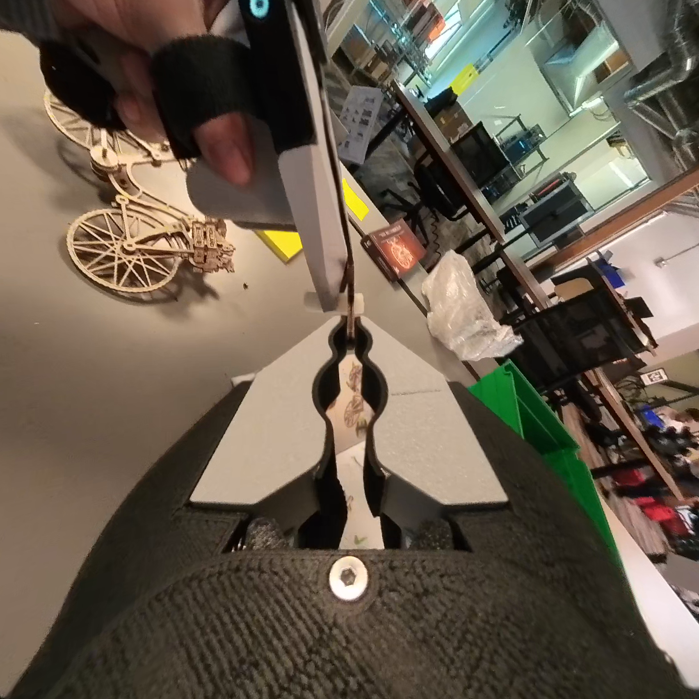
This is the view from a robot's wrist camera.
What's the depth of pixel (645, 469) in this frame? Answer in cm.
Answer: Estimated at 444.3 cm.
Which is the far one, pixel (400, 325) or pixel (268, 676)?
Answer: Pixel (400, 325) is further away.
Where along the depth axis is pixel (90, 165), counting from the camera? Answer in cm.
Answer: 26.4 cm.
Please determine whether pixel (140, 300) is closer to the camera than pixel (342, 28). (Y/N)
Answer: Y
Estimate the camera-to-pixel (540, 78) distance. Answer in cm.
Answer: 495.6 cm.
